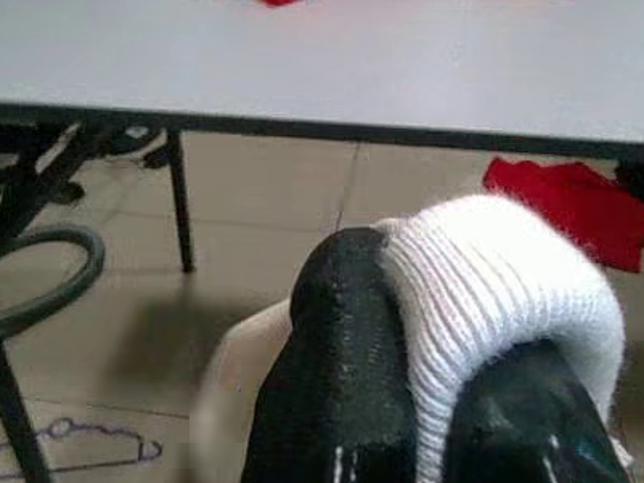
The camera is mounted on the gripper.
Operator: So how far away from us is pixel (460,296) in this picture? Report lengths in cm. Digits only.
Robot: 6.2
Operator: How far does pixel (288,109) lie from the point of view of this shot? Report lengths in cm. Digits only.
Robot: 46.8
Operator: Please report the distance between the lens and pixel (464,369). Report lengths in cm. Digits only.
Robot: 6.1
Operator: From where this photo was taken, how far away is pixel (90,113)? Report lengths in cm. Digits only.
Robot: 48.7
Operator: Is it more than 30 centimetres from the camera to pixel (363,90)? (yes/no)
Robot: Yes
